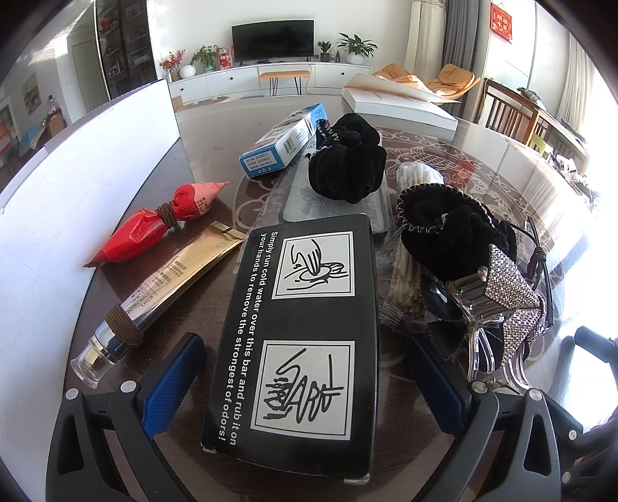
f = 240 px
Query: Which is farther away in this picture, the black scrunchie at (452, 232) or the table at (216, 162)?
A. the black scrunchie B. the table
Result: B
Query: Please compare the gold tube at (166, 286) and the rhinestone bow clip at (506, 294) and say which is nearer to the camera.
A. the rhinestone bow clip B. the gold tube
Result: A
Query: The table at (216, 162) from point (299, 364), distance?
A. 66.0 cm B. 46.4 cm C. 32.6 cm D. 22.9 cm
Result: D
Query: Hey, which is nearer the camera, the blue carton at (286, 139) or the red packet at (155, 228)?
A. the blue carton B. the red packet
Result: B
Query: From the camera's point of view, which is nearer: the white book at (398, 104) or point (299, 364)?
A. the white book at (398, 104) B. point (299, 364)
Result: B
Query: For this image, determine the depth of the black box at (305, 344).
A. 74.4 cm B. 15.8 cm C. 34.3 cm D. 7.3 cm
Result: D
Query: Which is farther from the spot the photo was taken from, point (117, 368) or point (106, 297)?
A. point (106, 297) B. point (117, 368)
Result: A
